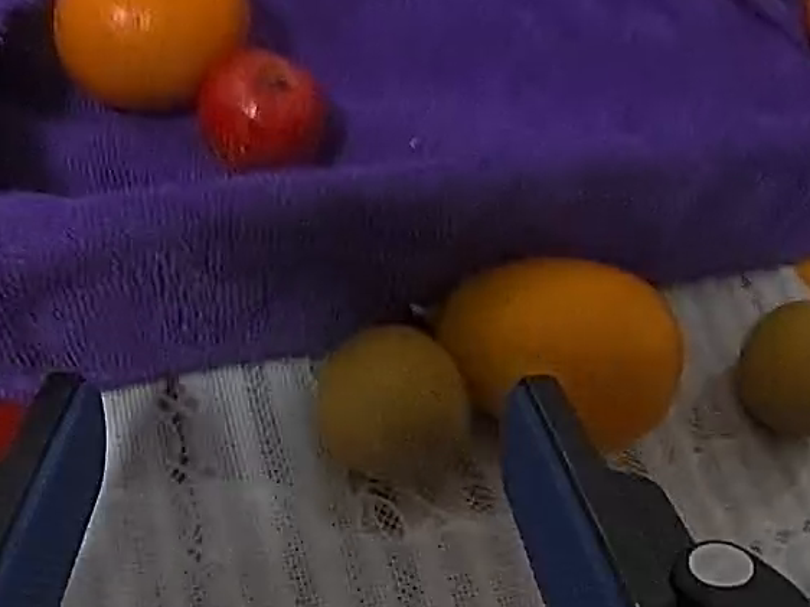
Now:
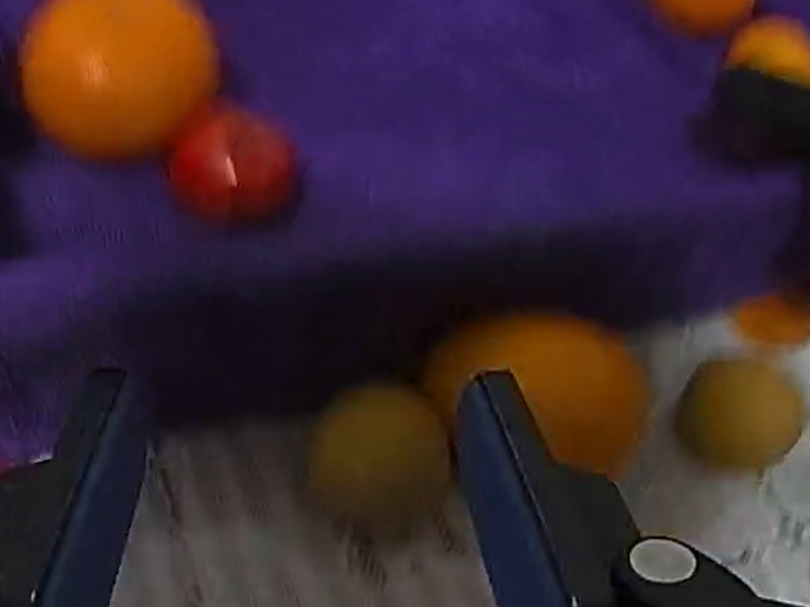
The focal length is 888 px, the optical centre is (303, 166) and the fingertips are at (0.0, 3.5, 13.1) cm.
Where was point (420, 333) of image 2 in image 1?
[448, 276]
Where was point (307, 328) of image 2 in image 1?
[316, 262]
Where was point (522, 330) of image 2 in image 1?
[554, 272]
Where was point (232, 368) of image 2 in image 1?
[250, 306]
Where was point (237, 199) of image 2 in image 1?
[258, 138]
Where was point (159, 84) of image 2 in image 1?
[186, 30]
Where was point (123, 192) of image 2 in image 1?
[151, 135]
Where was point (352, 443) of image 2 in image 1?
[367, 391]
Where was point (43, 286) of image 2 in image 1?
[58, 220]
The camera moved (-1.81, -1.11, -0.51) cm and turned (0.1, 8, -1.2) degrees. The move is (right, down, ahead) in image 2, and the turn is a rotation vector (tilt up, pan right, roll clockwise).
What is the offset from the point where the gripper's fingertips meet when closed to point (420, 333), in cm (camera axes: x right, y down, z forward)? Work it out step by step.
In image 1: (448, 276)
Lens distortion: small
With the camera's turn undone = (448, 276) rotated by (-0.1, -8, 1.2) degrees = (320, 278)
Disparity in x = 320 - 420 = -100 px
Pixels from centre = 320 - 303 = 17 px
Depth = (focal length * move right - pixels from centre * move ahead) / disparity = (888 * (-1.81) - 17 * (-0.51)) / (-100) = (-1607.28 - (-8.67)) / (-100) = -1598.61 / (-100) = 16.0 cm
Right of the camera = (x - centre x) * depth / focal length = (420 - 303) * 16.0 / 888 = 2.1 cm
Down from the camera = (y - centre y) * depth / focal length = (333 - 166) * 16.0 / 888 = 3.0 cm
Offset = (right, down, depth) - fingertips = (2.1, 3.0, 16.0) - (0.0, 3.5, 13.1) = (2.1, -0.5, 2.9) cm
Would the fingertips close on that exact spot? no
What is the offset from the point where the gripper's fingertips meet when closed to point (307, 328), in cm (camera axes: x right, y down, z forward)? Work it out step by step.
In image 1: (316, 262)
Lens distortion: small
With the camera's turn undone = (316, 262) rotated by (-0.1, -8, 1.2) degrees = (189, 263)
Disparity in x = 189 - 307 = -118 px
Pixels from centre = 189 - 303 = -114 px
Depth = (focal length * move right - pixels from centre * move ahead) / disparity = (888 * (-1.81) - (-114) * (-0.51)) / (-118) = (-1607.28 - 58.14) / (-118) = -1665.42 / (-118) = 14.1 cm
Right of the camera = (x - centre x) * depth / focal length = (307 - 303) * 14.1 / 888 = 0.1 cm
Down from the camera = (y - centre y) * depth / focal length = (328 - 166) * 14.1 / 888 = 2.6 cm
Offset = (right, down, depth) - fingertips = (0.1, 2.6, 14.1) - (0.0, 3.5, 13.1) = (0.1, -0.9, 1.0) cm
Would the fingertips close on that exact spot? maybe
